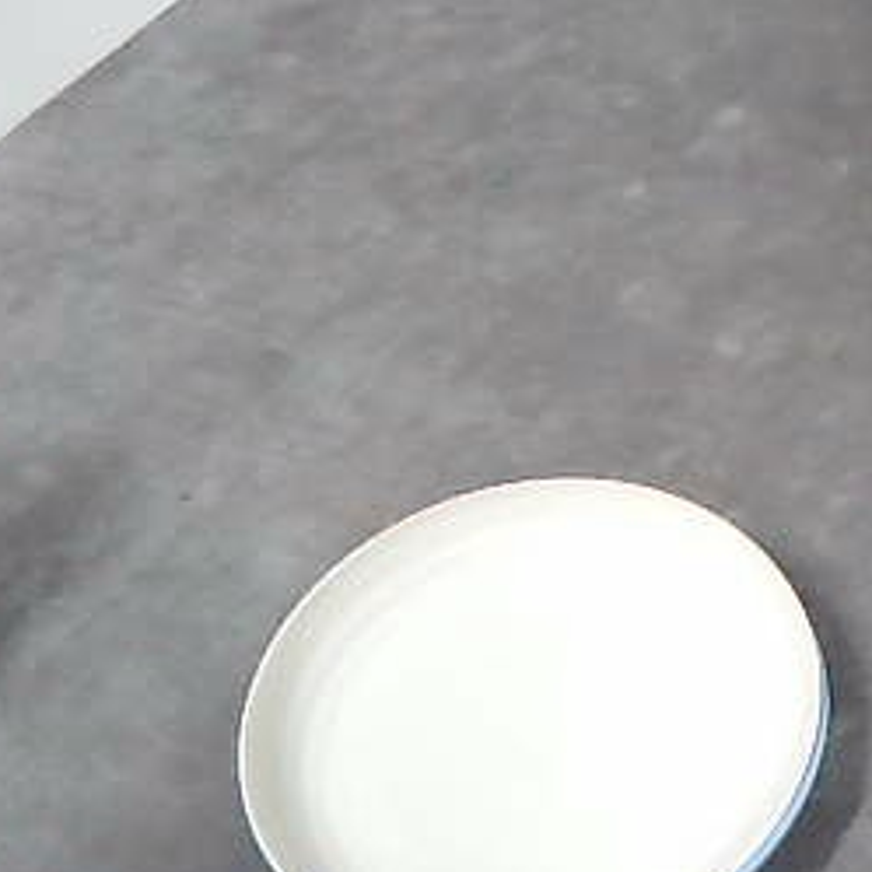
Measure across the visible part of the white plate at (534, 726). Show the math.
True size ~ 20.1 cm
Edge pixels: (253, 833), (812, 627)
Size in pixels = sqrt((812 - 253)**2 + (833 - 627)**2) = 596 px
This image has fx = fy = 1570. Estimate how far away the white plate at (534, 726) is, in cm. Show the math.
Depth = focal length * true size / size in pixels = 1570 * 20.1 / 596 = 52.9 cm
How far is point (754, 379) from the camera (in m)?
0.665
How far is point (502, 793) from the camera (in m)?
0.537
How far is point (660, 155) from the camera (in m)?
0.784
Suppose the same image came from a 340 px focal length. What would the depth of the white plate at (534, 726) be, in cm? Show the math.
Depth = focal length * true size / size in pixels = 340 * 20.1 / 596 = 11.5 cm
